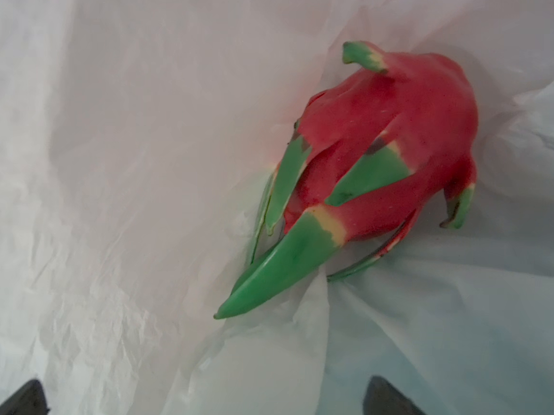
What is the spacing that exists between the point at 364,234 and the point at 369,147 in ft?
0.158

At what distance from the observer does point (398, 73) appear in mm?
176

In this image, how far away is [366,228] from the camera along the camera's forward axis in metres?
0.192

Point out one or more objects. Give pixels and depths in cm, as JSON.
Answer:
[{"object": "dragon fruit", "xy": [386, 141], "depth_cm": 17.2}]

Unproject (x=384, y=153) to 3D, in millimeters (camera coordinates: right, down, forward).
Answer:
(49, -25, 172)

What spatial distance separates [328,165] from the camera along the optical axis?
18.3 centimetres

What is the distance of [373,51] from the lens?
0.567 feet

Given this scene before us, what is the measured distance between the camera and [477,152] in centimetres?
21.9

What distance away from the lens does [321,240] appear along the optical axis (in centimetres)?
19.0

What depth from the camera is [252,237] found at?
0.245 meters

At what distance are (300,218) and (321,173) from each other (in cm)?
2.6

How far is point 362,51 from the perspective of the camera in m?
0.172

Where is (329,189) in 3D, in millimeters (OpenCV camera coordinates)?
(26, -9, 183)

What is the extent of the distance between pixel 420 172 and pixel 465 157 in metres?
0.032

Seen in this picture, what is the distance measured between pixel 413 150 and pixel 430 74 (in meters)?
0.039
